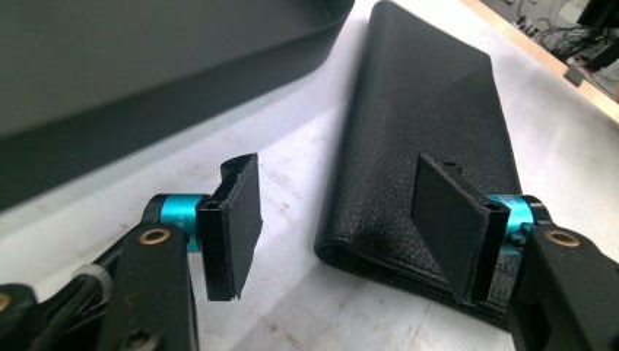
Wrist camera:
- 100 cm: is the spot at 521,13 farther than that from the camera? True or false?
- True
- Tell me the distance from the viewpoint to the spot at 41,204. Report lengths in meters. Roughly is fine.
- 0.09 m
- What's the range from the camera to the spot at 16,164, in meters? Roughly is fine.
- 0.08 m
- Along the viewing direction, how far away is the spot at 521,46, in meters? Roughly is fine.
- 0.35 m
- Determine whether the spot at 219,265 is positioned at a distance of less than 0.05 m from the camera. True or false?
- False
